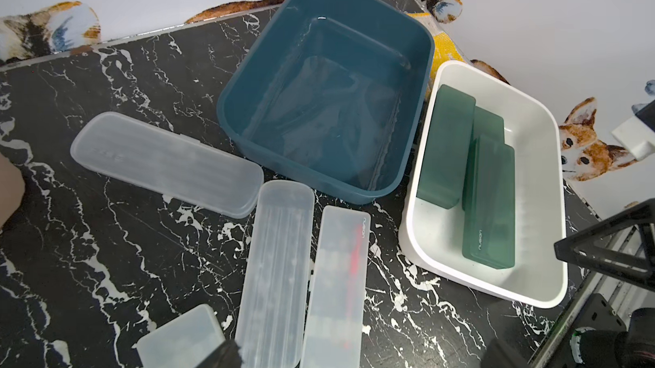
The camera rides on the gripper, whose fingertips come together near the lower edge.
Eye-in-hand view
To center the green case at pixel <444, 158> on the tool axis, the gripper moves 12 cm to the right and 4 cm down.
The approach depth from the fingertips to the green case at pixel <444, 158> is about 33 cm.
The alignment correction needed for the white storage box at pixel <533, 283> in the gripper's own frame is 25 cm to the right and 20 cm down.
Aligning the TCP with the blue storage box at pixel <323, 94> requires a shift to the left.
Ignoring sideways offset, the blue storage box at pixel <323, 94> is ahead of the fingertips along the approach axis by 42 cm.
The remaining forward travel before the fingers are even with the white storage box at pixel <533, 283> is 24 cm.
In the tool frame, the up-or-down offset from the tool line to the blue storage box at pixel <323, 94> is 3 cm up.
